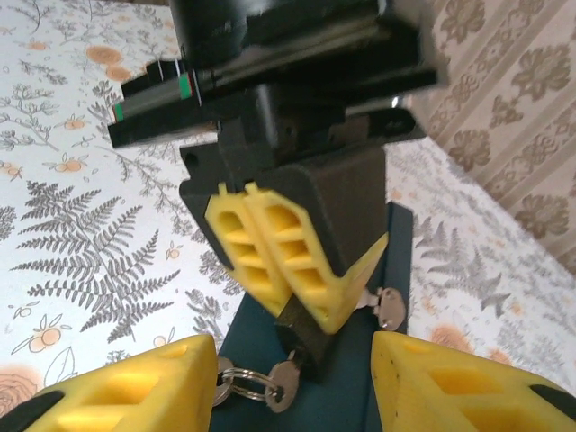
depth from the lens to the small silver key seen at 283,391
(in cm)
11.9 centimeters
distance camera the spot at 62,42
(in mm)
416 millimeters
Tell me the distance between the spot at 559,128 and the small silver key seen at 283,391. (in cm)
52.0 centimeters
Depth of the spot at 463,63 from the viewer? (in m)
0.528 meters
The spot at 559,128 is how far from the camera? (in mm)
456 millimeters
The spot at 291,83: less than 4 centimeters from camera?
no
